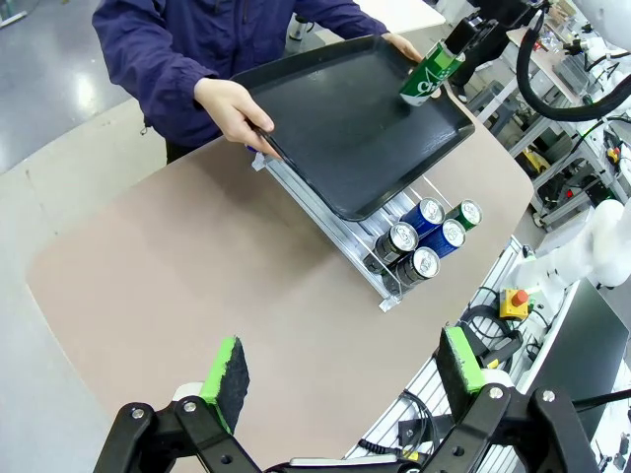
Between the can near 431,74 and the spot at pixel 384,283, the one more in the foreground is the can near 431,74.
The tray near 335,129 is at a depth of 22 inches.
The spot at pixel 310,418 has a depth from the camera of 21 inches.
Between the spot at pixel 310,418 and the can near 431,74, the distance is 23 inches.
